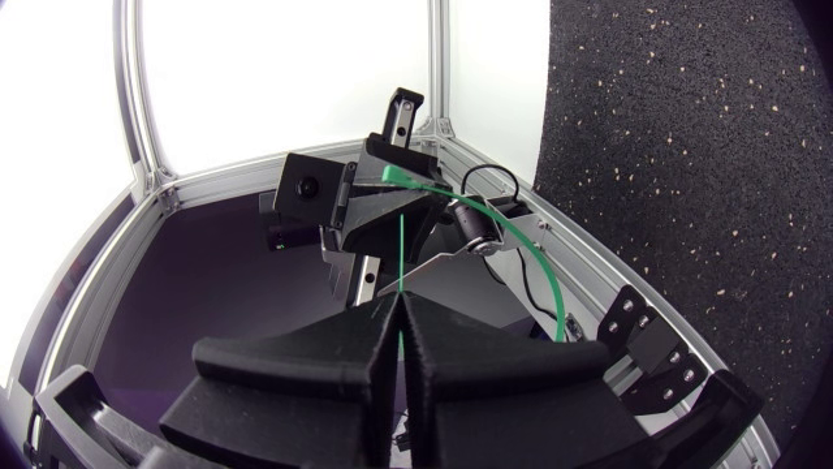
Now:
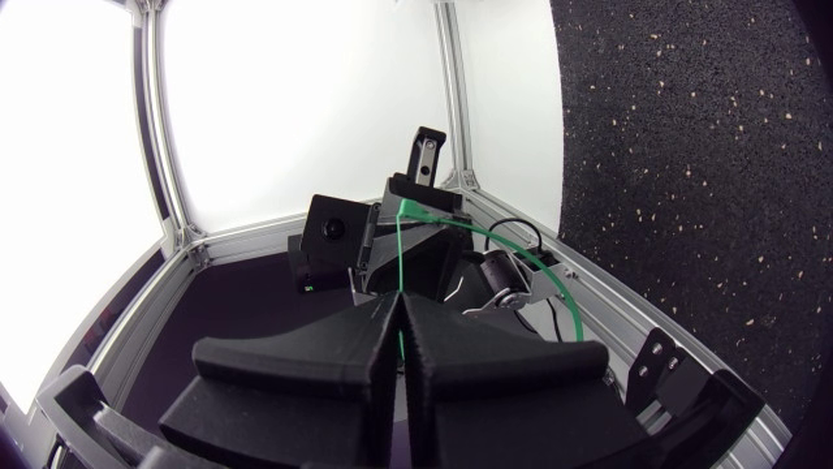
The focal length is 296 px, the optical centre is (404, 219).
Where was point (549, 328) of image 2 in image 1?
[518, 280]
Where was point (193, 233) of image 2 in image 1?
[163, 176]
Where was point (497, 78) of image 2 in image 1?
[484, 31]
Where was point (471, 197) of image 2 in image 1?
[446, 144]
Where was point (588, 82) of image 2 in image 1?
[578, 43]
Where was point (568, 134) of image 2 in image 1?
[551, 90]
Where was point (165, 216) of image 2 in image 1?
[136, 160]
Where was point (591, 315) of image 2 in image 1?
[563, 268]
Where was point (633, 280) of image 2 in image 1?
[606, 237]
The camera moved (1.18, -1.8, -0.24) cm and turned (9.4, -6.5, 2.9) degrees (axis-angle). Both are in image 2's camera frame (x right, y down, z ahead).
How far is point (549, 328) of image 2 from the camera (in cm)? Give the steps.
Match in image 1: (518, 280)
Lens distortion: too large to triangulate
Estimated depth ≈ 49.6 cm
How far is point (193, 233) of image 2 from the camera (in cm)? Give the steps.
Match in image 1: (163, 176)
Lens distortion: too large to triangulate
Estimated depth ≈ 61.9 cm
